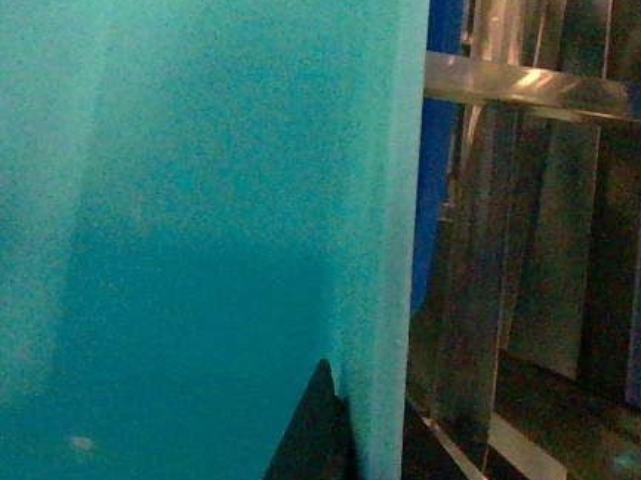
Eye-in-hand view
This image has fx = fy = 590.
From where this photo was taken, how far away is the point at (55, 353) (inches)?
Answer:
6.6
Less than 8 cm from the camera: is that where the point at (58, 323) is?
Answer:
No.
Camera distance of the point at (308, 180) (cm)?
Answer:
17.9
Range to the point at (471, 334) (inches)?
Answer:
27.0
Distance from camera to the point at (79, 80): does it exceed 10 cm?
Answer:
Yes.
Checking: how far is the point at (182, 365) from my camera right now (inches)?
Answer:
6.6
